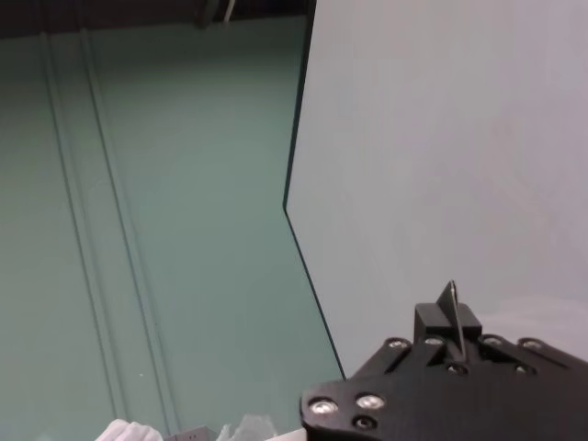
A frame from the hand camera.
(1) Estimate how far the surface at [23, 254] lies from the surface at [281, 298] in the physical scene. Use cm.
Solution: Roughly 70 cm in a straight line.
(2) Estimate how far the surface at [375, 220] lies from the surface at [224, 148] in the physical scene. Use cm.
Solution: Roughly 125 cm in a straight line.
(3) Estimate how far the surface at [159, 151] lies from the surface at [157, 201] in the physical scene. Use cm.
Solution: Roughly 17 cm in a straight line.
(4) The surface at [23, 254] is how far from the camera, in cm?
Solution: Maybe 148 cm.
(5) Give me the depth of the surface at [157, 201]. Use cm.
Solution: Its depth is about 162 cm.
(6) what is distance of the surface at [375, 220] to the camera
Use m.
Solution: The depth is 0.55 m.
